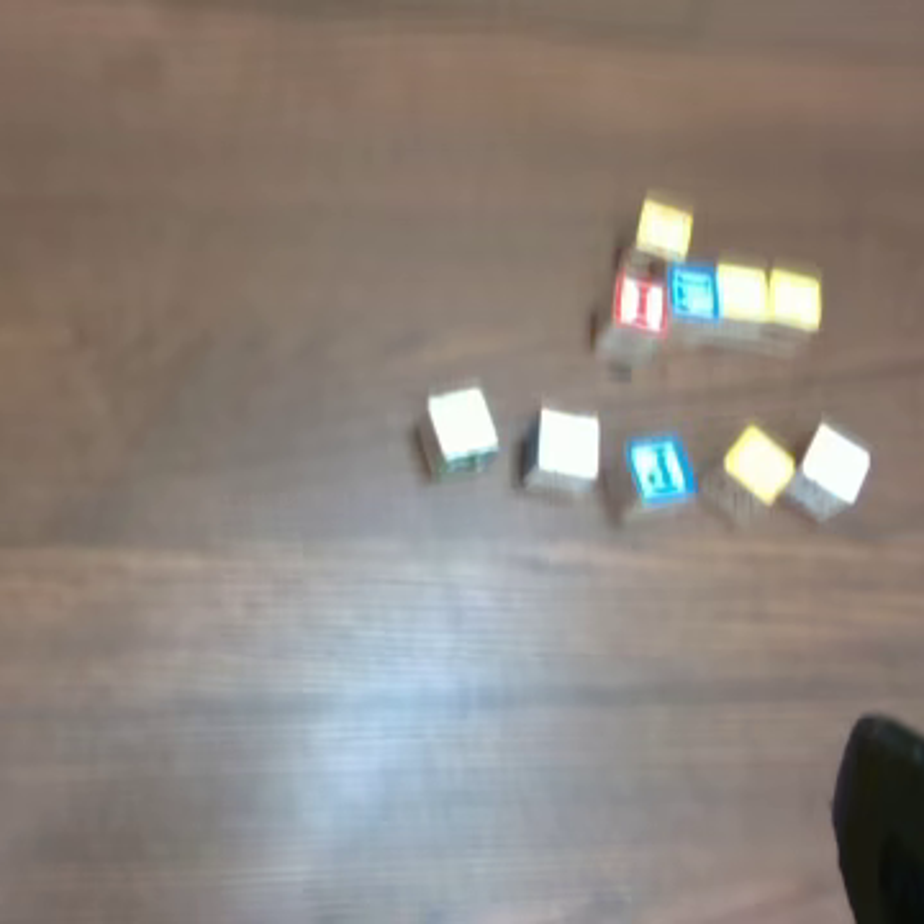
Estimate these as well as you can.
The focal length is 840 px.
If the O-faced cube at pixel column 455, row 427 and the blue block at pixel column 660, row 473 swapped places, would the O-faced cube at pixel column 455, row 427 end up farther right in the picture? Yes.
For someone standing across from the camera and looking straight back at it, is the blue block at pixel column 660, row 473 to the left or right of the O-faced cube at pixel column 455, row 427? Left.
